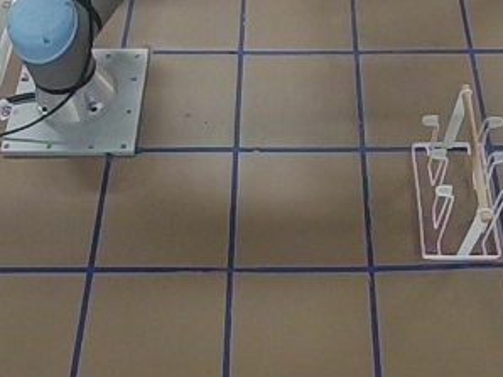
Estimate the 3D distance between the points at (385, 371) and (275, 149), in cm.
44.9
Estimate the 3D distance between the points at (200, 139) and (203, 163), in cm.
5.4
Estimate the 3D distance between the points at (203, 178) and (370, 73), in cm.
40.4
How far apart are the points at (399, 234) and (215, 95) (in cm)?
46.0
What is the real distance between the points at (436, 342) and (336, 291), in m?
0.179
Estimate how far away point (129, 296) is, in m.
1.041
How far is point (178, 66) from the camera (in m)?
1.281
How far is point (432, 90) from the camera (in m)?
1.252
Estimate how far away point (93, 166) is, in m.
1.166
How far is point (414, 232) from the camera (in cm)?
109.4
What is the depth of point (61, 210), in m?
1.121
